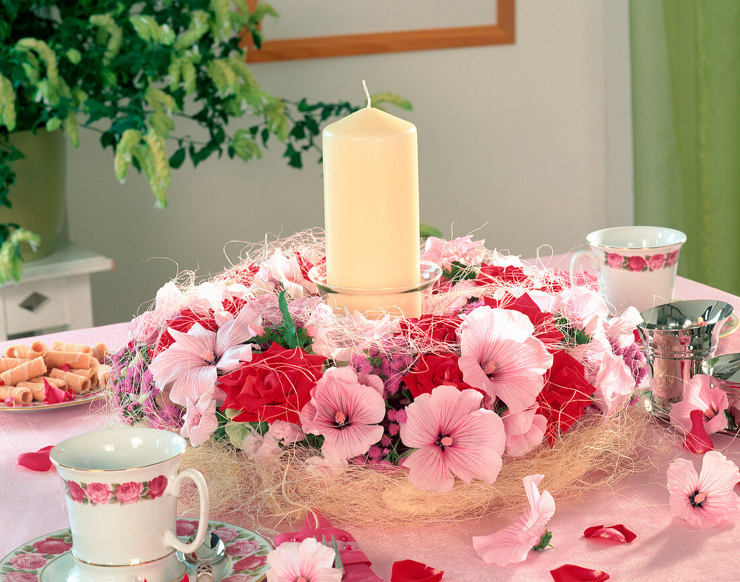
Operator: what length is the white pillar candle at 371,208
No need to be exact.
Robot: About 6 inches, I think.
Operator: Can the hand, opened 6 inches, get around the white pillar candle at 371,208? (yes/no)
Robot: Yes.
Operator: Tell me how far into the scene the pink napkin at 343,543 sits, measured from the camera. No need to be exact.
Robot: I'd estimate 33 inches.
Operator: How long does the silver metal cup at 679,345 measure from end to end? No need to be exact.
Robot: Roughly 4 inches at its longest.
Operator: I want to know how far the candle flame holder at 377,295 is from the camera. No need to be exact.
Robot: About 37 inches from the camera.
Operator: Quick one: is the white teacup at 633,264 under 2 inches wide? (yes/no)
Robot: No.
